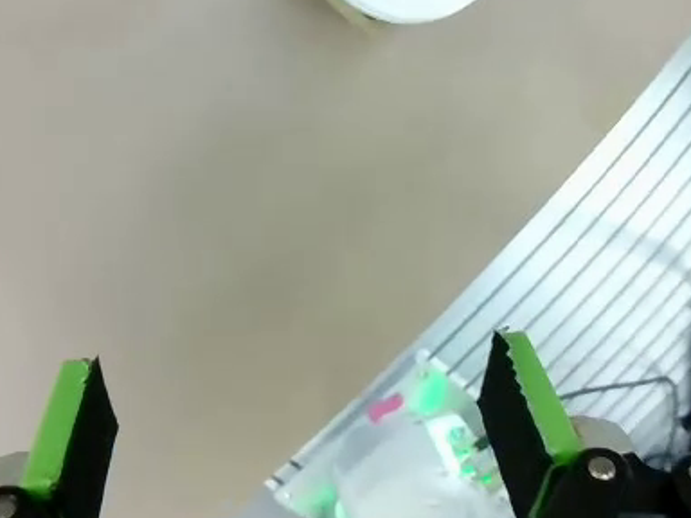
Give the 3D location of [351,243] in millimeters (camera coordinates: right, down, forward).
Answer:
(5, -11, 483)

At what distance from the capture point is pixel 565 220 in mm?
658

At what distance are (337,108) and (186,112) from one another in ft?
0.35

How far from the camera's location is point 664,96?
625 mm

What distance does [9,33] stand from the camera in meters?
0.40

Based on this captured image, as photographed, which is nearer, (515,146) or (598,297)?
(515,146)

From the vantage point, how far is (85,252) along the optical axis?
0.46 m

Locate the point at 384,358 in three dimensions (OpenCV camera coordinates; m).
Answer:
(0.032, 0.080, 0.522)

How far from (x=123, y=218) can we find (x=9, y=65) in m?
0.14

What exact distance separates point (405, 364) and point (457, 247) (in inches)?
8.85

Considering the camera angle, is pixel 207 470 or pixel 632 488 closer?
pixel 632 488

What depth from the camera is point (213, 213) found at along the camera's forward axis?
18.18 inches

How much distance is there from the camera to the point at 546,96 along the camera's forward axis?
0.46m

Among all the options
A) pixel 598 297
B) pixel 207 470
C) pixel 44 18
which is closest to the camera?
pixel 44 18

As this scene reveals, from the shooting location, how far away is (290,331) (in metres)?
0.50

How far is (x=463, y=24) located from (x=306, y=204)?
17.1 centimetres

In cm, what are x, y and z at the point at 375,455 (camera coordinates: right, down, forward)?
(3.5, 20.9, 67.5)

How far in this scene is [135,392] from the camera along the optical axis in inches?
19.96

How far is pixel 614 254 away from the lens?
2.232 ft

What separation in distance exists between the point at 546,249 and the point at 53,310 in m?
0.48

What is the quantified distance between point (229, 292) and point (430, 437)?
31.1cm

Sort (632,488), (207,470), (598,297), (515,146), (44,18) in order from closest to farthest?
1. (632,488)
2. (44,18)
3. (515,146)
4. (207,470)
5. (598,297)

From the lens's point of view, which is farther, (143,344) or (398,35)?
(143,344)
